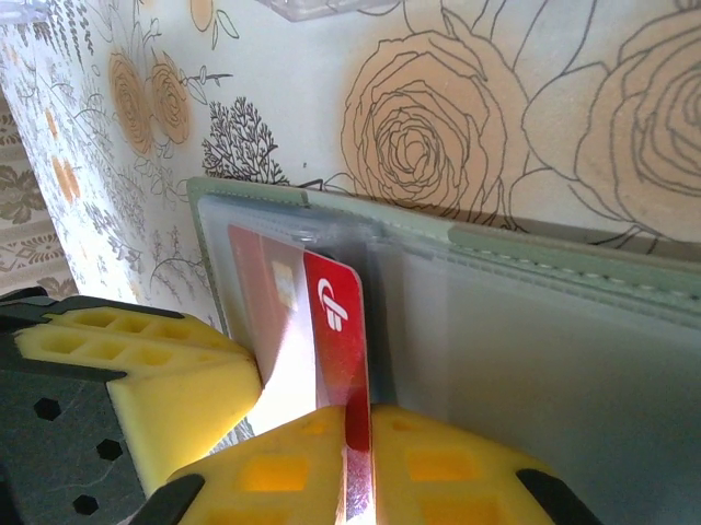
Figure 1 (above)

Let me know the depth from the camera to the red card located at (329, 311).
Close to 88 millimeters.
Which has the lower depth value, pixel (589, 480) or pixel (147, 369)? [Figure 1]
Pretty sure it's pixel (589, 480).
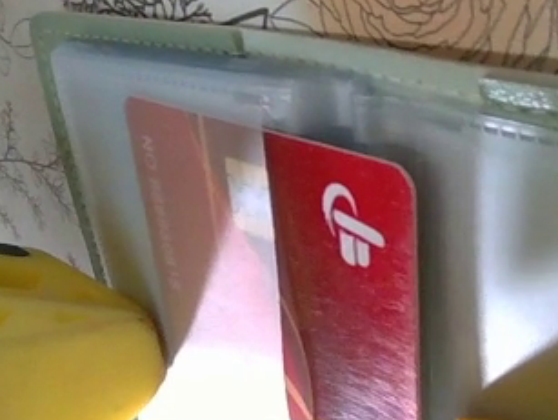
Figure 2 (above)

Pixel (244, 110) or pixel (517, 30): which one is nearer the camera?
Pixel (517, 30) is closer.
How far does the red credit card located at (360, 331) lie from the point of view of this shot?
Close to 94 millimeters.
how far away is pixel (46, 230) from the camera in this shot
It's about 197 millimeters away.
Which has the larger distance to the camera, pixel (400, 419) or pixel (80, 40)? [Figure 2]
Pixel (80, 40) is farther.
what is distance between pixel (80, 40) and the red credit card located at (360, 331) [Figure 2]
My estimate is 78 millimeters.
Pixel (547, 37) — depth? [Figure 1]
Somewhere near 55 millimeters.
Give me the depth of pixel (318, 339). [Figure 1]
95 millimeters or so.
